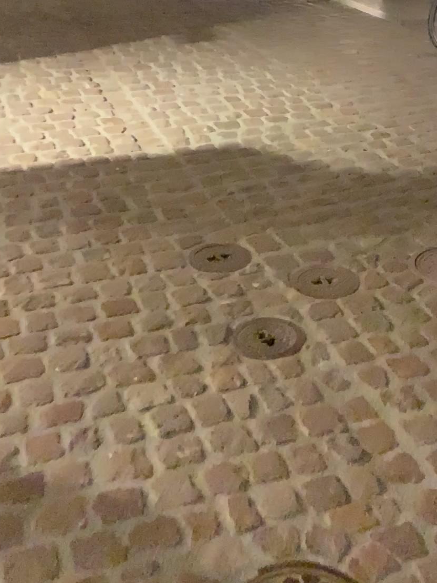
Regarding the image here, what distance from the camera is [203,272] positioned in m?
2.59

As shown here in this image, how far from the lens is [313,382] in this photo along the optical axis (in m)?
2.11

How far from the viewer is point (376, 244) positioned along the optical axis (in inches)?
107

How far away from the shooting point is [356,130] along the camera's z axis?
3.61 meters

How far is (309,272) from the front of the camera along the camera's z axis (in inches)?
102

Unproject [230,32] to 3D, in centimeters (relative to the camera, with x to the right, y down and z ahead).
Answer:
(7, -153, 483)

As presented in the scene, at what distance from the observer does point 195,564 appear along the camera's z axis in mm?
1647

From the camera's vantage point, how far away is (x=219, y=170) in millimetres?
3256

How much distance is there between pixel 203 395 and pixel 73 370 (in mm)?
341

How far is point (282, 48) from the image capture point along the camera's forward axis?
4.60 metres

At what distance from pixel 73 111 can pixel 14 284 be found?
1.51m

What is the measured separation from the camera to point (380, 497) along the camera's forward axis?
178cm

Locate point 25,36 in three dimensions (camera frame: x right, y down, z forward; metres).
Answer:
(-1.10, -1.45, 4.73)

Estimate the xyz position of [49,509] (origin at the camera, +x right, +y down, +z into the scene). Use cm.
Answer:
(-34, 43, 176)

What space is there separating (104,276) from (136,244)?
21 centimetres

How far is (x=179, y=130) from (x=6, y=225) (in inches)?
41.3
